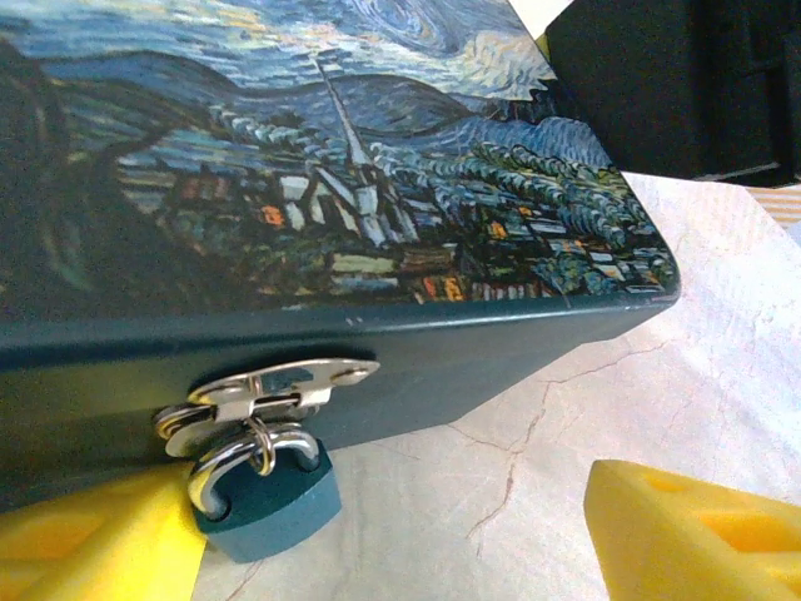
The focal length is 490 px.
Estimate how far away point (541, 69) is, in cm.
11.7
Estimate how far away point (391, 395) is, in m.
0.10
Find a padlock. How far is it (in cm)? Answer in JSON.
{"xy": [269, 502], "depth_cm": 8.5}
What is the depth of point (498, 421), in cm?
15.5
